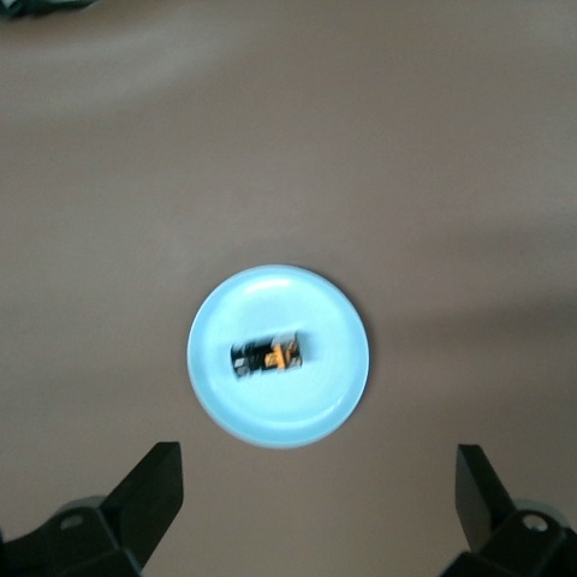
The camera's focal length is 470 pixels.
forward gap from the jaw tips along the gripper's pointing direction to the switch at (267, 356)	11.2 inches
lateral correction for the switch at (267, 356)	2.7 inches to the left
range to the plate at (321, 403) from gripper tips	12.7 inches
